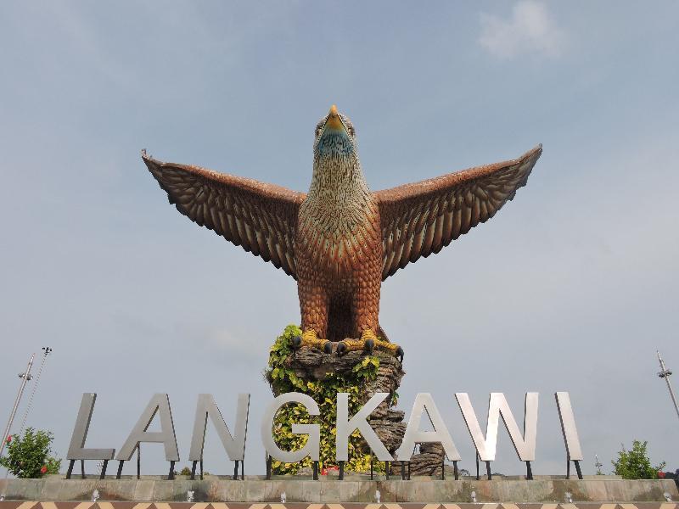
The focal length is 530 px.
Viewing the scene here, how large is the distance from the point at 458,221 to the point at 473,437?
21.0ft

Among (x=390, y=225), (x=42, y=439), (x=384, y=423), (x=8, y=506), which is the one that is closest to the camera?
(x=8, y=506)

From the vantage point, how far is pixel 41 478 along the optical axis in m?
7.93

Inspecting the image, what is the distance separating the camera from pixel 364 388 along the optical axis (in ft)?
35.3

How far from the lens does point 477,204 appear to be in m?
13.3

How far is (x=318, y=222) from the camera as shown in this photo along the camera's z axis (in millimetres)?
11523

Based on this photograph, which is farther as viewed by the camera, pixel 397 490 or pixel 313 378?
pixel 313 378

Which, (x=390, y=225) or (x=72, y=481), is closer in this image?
(x=72, y=481)

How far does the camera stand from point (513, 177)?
13.2 meters

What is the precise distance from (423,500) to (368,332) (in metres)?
4.40

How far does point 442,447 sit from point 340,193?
17.9ft

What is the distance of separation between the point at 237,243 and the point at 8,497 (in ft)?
25.1

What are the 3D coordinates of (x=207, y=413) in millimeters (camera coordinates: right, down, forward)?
(-2097, 2528, 8477)

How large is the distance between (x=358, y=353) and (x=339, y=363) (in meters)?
0.45

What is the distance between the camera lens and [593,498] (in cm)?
734

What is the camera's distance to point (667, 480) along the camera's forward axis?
7.48 m

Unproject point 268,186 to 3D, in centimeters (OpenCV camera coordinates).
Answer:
(-171, -165, 1286)

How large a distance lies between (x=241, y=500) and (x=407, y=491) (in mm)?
2297

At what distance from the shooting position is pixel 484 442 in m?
8.17

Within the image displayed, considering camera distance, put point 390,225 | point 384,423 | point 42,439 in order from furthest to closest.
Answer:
1. point 42,439
2. point 390,225
3. point 384,423

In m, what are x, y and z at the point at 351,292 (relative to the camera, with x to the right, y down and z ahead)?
(0.27, 0.82, 11.62)

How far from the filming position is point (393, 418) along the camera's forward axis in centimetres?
1062
